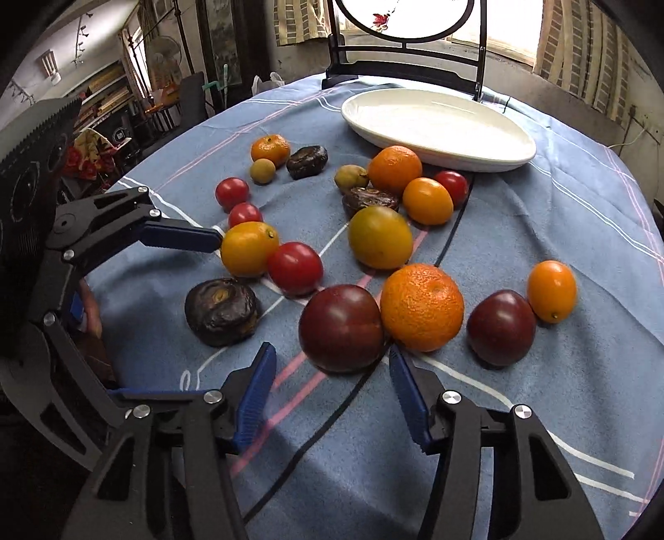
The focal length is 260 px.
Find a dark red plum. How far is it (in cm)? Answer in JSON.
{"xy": [340, 326], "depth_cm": 10.6}
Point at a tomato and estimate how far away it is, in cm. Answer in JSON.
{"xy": [452, 187], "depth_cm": 17.5}
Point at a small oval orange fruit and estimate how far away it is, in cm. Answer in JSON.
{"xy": [552, 290], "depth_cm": 10.9}
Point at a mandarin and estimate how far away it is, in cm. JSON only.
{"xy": [271, 150], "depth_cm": 23.1}
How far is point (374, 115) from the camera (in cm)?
30.0
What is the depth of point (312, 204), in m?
0.202
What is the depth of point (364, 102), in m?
0.301
